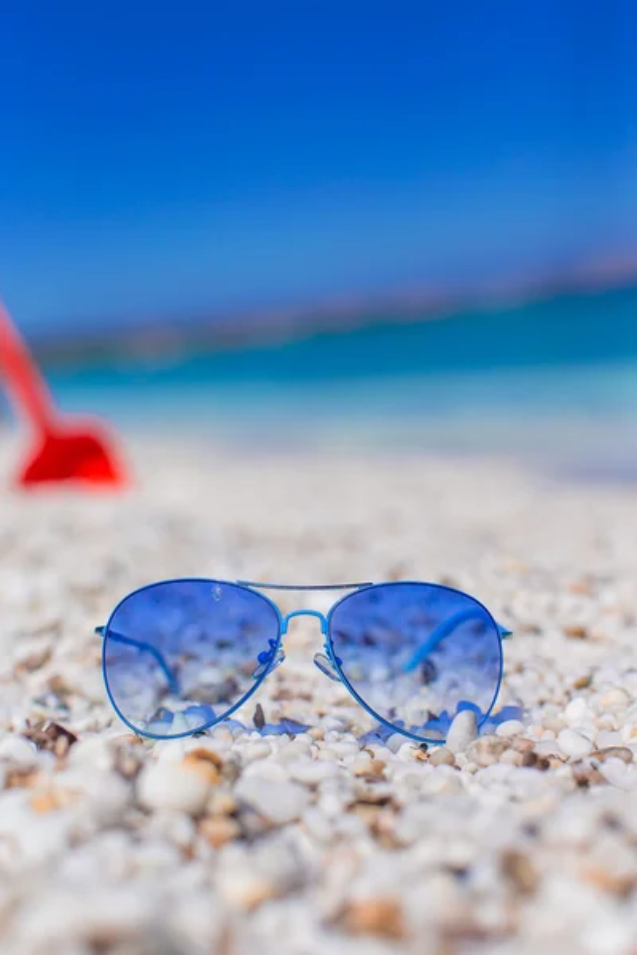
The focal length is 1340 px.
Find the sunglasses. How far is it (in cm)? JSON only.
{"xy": [242, 645], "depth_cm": 47.8}
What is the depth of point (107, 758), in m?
0.403
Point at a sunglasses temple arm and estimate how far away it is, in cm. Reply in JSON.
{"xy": [445, 634], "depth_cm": 48.4}
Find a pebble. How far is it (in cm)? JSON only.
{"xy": [174, 787], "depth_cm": 38.4}
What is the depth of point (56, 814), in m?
0.376
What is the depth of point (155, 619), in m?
0.479
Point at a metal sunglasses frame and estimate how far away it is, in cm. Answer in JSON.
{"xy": [279, 654], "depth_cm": 46.3}
